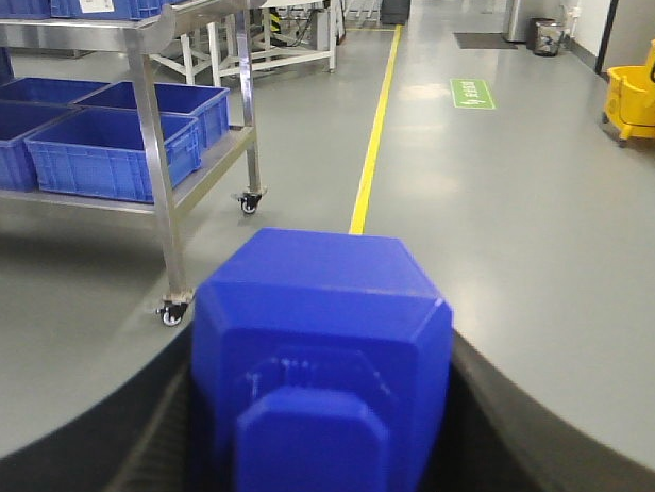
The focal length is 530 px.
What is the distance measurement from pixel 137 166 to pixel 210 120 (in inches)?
17.53

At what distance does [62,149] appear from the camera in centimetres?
150.8

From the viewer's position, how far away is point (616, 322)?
1.685 meters

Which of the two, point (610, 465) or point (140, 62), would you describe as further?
point (140, 62)

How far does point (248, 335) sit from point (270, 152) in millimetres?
2833

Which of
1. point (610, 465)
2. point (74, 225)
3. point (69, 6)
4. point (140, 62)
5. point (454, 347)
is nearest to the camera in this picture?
point (610, 465)

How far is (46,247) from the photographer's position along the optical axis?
2036mm

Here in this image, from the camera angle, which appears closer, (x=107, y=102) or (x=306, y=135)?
(x=107, y=102)

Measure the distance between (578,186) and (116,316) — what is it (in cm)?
207.7

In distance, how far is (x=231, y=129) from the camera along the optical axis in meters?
2.063

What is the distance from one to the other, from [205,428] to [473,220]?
2223 millimetres

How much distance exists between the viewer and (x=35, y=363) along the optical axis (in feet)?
4.982

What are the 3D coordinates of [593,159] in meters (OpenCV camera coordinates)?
(1.391, -0.455, 2.784)

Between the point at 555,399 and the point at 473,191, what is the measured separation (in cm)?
123.6

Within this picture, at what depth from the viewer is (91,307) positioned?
1732mm

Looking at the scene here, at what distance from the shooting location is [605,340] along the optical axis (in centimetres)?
161.3

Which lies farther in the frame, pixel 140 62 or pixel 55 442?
pixel 140 62

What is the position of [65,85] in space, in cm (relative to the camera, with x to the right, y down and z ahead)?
(-102.9, -63.1, 206.7)

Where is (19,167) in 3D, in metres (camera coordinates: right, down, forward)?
(-0.903, -0.230, 1.553)

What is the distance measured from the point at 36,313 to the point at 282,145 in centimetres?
161.1

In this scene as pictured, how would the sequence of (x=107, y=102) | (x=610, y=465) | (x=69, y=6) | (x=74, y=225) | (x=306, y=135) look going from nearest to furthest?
(x=610, y=465) → (x=69, y=6) → (x=107, y=102) → (x=74, y=225) → (x=306, y=135)

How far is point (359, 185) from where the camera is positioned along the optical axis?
2510mm

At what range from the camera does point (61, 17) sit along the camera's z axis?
140.4 cm
